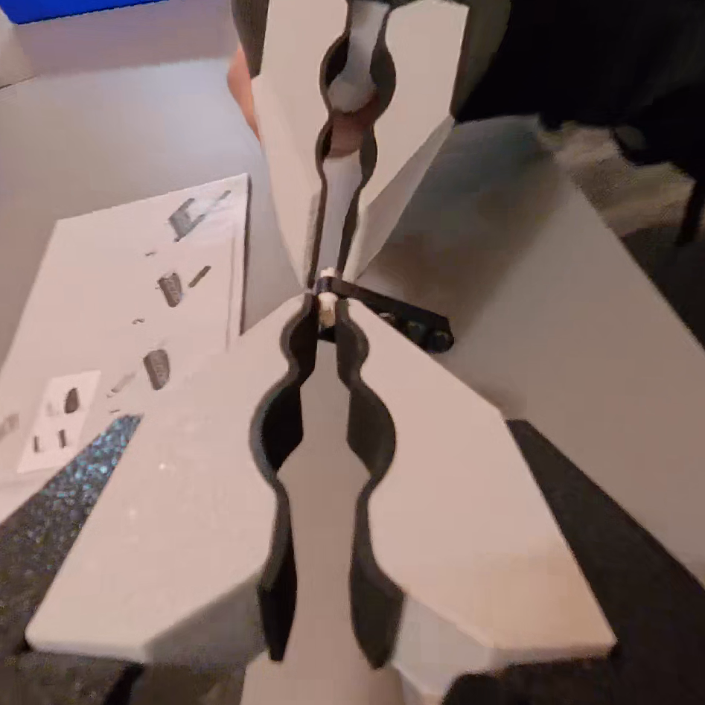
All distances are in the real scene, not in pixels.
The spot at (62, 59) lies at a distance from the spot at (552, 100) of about 45.2 cm.
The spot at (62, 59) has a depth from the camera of 54.1 cm.
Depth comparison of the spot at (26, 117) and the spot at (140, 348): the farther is the spot at (26, 117).
